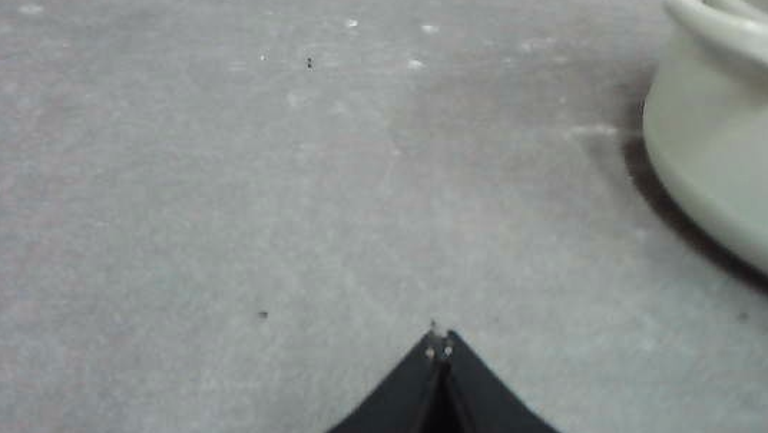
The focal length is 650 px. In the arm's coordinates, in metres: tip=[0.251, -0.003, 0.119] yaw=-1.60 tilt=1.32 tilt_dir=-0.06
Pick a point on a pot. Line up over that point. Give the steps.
Pot: pixel (765, 113)
Where the gripper would land: below the image
Offset right in the image ≈ 0.138 m
Offset up in the image ≈ 0.158 m
Image right, in the arm's axes = (cos(yaw), sin(yaw)) = (cos(-1.60), sin(-1.60)) = (-0.029, -1.000)
Image up, in the arm's axes = (-sin(yaw), cos(yaw)) = (1.000, -0.029)
Move = offset right · image right + offset up · image up = 0.138 · (-0.029, -1.000) + 0.158 · (1.000, -0.029) = (0.154, -0.143) m
New position = tip + move = (0.251, -0.003) + (0.154, -0.143) = (0.405, -0.146) m
Distance to move = √(0.154² + (-0.143)²) = 0.210 m
Lined up before the move (within 0.02 m)? 0.210 ≥ 0.02, so no
